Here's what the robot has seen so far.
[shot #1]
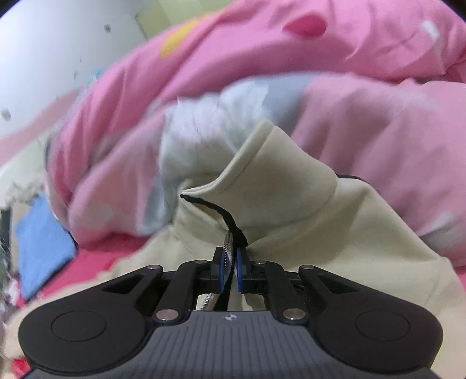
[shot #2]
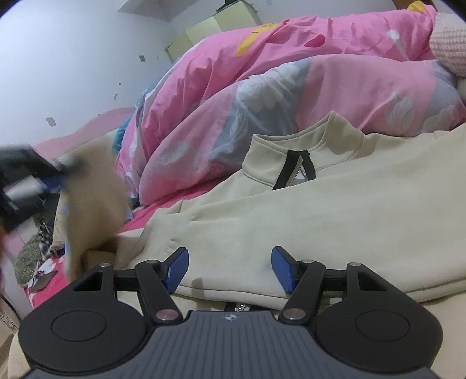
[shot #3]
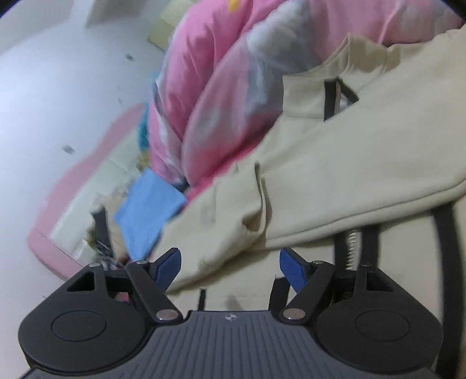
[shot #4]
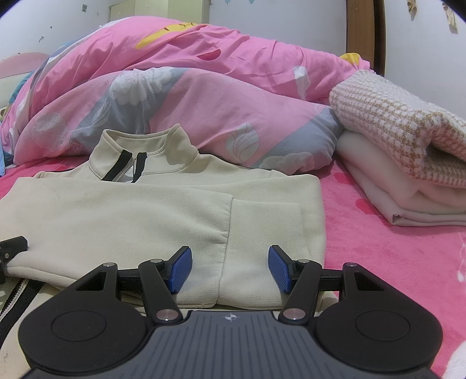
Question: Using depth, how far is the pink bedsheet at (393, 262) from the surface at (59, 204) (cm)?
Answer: 36.5 cm

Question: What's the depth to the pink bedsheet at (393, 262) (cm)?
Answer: 15.9 cm

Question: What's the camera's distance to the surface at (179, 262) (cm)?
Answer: 10.5 cm

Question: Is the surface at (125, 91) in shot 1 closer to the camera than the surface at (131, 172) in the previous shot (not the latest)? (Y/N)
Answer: Y

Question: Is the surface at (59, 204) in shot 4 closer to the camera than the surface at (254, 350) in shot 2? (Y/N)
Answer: N

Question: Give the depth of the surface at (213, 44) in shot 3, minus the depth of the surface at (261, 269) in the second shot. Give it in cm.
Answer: 22.4 cm

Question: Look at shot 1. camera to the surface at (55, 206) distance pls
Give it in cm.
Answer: 34.7 cm

